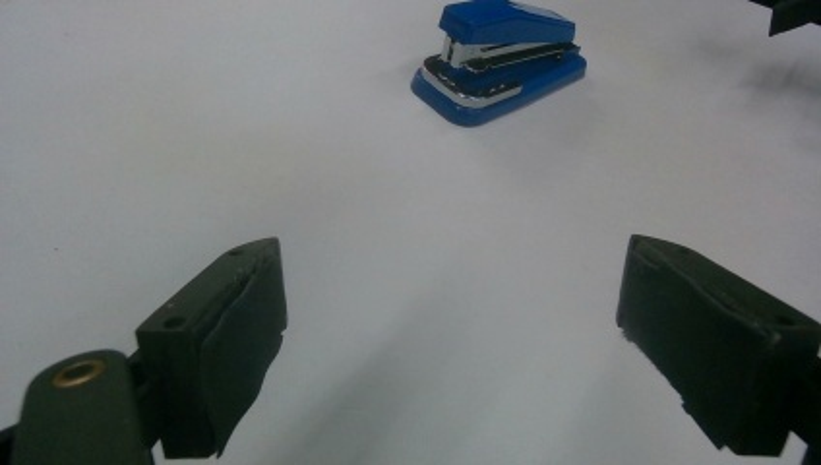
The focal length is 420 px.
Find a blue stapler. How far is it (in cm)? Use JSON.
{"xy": [508, 59], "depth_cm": 26.3}
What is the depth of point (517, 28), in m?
0.246
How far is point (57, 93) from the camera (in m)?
0.225
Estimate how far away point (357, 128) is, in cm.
23.8
